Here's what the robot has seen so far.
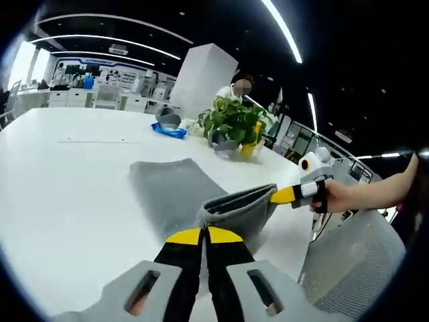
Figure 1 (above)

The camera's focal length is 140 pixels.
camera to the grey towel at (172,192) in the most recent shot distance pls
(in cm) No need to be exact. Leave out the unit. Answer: 26
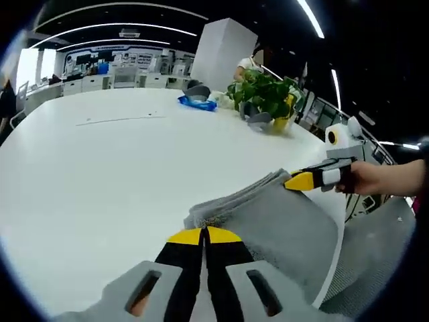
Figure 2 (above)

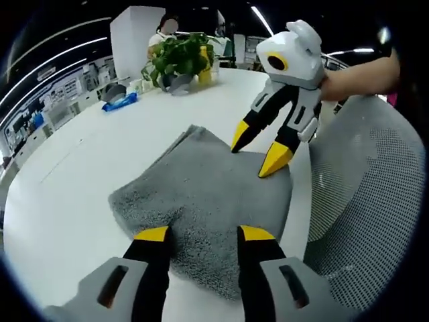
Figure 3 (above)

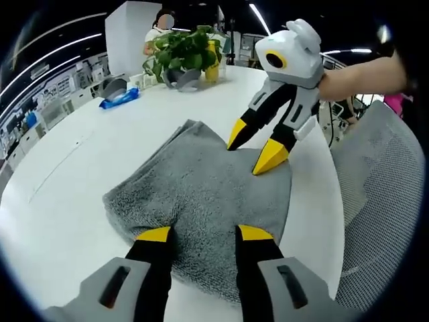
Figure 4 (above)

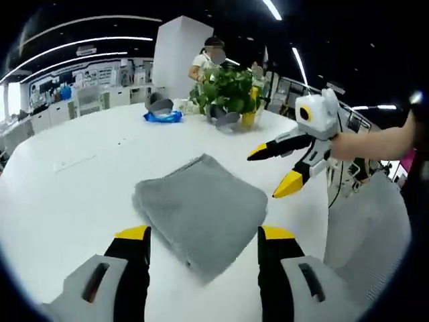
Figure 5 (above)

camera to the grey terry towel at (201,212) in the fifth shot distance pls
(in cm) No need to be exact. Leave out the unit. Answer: 22
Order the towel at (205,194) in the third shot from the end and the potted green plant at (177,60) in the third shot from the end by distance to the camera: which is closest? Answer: towel
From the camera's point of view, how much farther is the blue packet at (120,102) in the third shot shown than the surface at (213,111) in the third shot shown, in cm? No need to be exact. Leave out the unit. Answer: 11
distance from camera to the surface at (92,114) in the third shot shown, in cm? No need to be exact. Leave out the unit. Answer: 51
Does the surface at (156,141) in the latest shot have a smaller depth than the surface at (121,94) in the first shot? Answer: Yes.
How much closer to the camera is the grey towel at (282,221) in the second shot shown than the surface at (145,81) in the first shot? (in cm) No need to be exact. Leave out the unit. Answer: 267
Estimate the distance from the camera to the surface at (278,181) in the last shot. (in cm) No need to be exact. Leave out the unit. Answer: 35
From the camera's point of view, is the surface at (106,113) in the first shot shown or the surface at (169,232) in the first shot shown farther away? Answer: surface at (106,113) in the first shot shown
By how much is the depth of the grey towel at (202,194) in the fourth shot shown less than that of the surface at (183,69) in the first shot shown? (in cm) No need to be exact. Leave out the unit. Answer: 310
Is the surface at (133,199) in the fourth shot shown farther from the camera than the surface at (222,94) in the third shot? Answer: No.
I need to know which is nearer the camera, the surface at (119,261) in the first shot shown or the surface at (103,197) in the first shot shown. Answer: surface at (119,261) in the first shot shown
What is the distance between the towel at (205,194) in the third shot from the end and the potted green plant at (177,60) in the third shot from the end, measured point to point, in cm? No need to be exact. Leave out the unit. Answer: 60
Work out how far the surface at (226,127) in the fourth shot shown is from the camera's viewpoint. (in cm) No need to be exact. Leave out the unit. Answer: 28
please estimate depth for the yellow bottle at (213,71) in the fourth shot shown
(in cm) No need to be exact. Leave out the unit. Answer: 53
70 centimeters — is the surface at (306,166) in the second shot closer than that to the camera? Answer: Yes.
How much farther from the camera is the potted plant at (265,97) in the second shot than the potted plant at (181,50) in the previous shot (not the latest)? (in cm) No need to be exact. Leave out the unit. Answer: 14
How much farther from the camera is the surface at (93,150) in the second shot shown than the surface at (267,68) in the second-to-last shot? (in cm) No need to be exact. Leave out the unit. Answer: 6
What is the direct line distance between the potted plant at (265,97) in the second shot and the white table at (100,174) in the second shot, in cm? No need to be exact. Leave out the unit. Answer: 65
